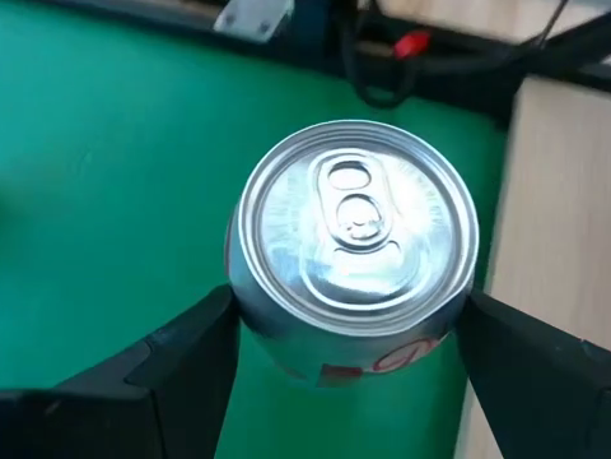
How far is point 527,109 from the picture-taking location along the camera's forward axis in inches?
11.04

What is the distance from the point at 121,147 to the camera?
30.9cm

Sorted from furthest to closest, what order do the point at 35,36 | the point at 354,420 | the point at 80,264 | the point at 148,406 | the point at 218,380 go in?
the point at 35,36 → the point at 80,264 → the point at 354,420 → the point at 218,380 → the point at 148,406

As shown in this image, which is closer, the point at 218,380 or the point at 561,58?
the point at 218,380

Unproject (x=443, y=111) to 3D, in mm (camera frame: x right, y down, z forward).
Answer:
(111, -95, 331)

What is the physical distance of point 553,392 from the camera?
0.221 feet

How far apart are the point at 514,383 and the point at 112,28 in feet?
1.402

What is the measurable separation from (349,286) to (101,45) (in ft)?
1.245

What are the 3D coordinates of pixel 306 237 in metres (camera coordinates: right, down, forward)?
(0.000, 0.002, 0.093)

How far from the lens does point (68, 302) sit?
0.813 ft

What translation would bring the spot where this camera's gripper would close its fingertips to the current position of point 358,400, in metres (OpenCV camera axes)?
(0.016, 0.069, 0.103)

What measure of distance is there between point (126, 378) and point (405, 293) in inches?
2.22

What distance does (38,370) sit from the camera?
0.745ft

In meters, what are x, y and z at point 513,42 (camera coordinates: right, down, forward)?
(0.178, -0.159, 0.348)

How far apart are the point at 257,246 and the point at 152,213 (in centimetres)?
21.1

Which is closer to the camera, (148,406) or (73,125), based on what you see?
(148,406)

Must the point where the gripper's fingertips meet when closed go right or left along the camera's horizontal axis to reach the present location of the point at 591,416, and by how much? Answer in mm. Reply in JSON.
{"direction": "right", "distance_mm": 30}

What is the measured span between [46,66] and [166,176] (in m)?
0.166

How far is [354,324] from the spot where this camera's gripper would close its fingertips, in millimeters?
24

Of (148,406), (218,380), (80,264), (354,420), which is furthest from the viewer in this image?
(80,264)

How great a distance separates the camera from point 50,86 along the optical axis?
0.341 m

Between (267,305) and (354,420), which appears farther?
(354,420)

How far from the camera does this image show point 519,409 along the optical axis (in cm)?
7.6

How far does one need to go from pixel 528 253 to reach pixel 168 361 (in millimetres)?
217

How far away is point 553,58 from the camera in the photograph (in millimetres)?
282

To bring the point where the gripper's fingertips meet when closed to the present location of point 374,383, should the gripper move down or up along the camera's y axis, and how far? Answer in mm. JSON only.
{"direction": "down", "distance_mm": 61}

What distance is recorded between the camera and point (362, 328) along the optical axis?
86mm
